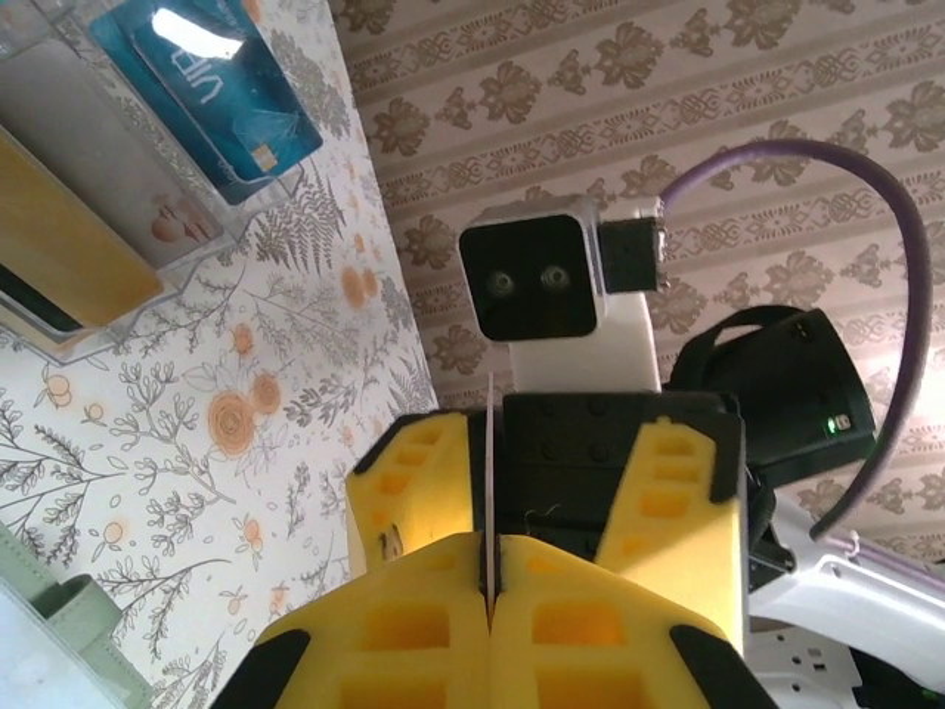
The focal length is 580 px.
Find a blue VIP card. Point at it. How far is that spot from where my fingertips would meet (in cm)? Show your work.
Where the fingertips would meet: pixel (488, 565), depth ≈ 9.4 cm
Blue VIP card: pixel (195, 58), depth ≈ 23.0 cm
Ahead = object depth - fingertip depth = 23.0 - 9.4 = 13.6 cm
Right of the fingertips ≈ -11.6 cm
Down from the fingertips ≈ -15.4 cm
Total distance = √(ahead² + right² + down²) = √(13.6² + (-11.6)² + (-15.4)²) = 23.6 cm
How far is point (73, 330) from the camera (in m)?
0.238
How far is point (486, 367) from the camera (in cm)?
73.5
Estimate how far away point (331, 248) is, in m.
0.506
